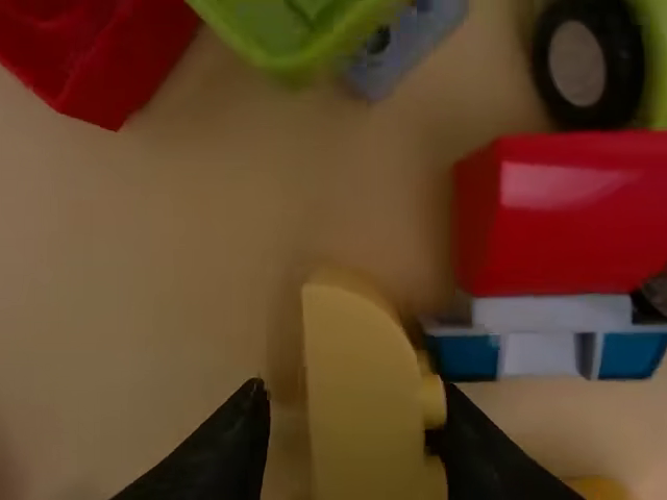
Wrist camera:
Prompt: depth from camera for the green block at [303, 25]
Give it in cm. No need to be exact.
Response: 8

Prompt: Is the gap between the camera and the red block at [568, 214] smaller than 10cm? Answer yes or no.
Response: yes

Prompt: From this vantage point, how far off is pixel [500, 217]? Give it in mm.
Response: 69

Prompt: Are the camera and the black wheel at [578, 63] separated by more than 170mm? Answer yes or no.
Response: no

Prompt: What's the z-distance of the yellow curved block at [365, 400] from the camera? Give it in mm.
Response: 76

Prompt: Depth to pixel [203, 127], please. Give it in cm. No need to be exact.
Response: 10

